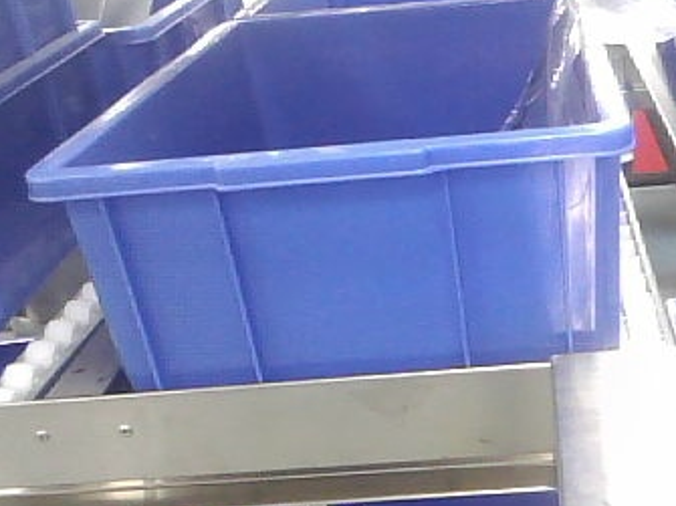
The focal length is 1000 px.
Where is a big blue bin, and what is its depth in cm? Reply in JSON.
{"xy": [364, 192], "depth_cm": 57.5}
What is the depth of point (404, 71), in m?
0.981
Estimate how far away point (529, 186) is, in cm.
57.6
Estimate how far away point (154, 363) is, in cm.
64.8
